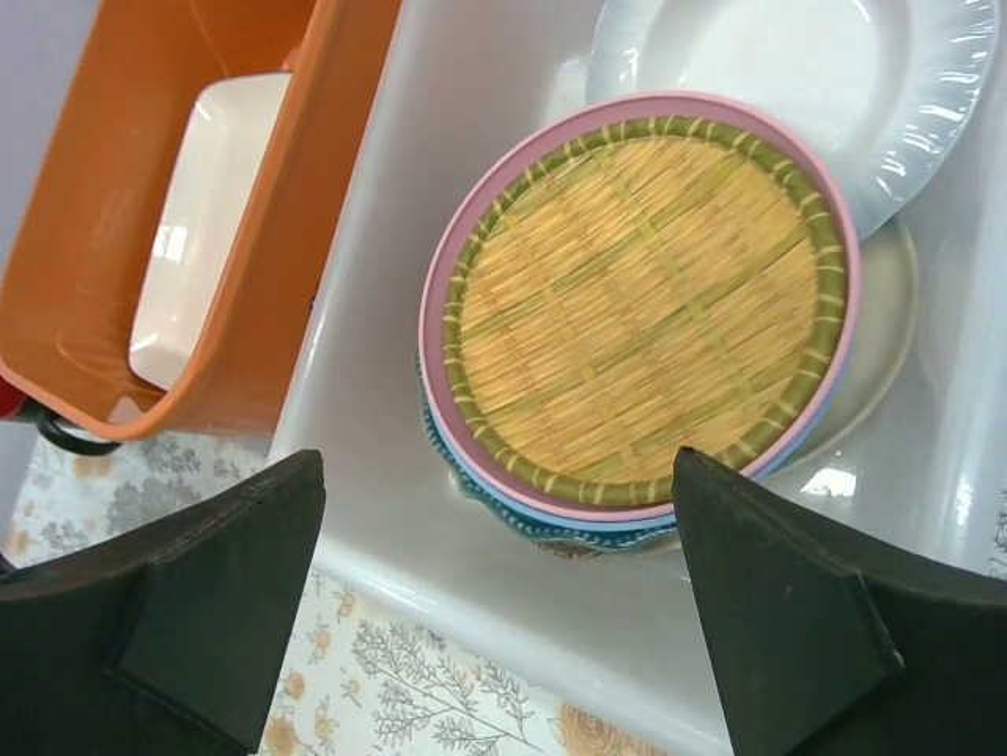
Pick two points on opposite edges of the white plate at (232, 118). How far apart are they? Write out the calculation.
Physical span ~ 25.6 cm
Edges: (144, 379), (247, 76)
Span in the image = sqrt((247 - 144)**2 + (379 - 76)**2) = 320 px
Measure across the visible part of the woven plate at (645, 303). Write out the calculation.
Physical span ~ 17.2 cm
Edges: (451, 390), (838, 227)
Span in the image = sqrt((838 - 451)**2 + (390 - 227)**2) = 420 px
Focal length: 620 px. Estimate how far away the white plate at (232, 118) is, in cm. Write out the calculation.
Distance from the camera = focal length * physical span / span in the image = 620 * 25.6 / 320 = 49.6 cm
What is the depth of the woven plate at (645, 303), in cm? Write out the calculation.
Distance from the camera = focal length * physical span / span in the image = 620 * 17.2 / 420 = 25.4 cm
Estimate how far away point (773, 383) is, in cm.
22.6
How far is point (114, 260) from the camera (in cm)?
50.6
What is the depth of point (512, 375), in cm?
28.3
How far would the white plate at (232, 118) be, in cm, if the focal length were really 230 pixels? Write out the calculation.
Distance from the camera = focal length * physical span / span in the image = 230 * 25.6 / 320 = 18.4 cm
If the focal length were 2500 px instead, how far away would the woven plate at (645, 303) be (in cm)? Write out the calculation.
Distance from the camera = focal length * physical span / span in the image = 2500 * 17.2 / 420 = 102.4 cm
